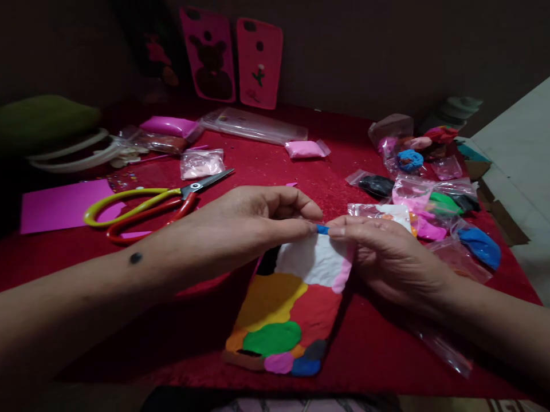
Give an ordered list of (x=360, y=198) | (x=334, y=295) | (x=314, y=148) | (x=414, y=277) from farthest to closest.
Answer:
(x=314, y=148) > (x=360, y=198) > (x=334, y=295) > (x=414, y=277)

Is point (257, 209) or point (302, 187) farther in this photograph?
point (302, 187)

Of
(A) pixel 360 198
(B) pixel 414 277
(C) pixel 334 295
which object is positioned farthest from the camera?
(A) pixel 360 198

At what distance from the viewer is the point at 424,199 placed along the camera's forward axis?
0.224 metres

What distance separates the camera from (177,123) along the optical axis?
320mm

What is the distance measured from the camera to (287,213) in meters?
0.162

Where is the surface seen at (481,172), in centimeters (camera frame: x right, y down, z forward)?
(147.6, -32.6, 103.3)

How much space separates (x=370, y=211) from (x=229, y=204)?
7.64 inches

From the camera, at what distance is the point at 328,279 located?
0.475ft

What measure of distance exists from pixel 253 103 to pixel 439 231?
472mm

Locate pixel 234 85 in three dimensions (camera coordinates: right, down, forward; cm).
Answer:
(-7.8, -32.4, 39.4)

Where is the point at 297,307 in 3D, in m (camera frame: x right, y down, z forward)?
(0.018, 0.107, 0.144)

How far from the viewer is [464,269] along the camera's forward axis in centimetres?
17.8

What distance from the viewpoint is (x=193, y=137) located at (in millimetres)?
327

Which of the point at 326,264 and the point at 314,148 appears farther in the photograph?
the point at 314,148

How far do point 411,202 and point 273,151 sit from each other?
24.8 centimetres

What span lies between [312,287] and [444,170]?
0.386m

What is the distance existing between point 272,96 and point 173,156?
26.7 centimetres

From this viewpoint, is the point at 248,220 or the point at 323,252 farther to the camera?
the point at 323,252

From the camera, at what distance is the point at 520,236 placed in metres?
0.822

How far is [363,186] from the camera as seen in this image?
0.846 feet

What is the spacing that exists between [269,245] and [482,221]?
1.133 feet

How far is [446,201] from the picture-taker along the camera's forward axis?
215 millimetres
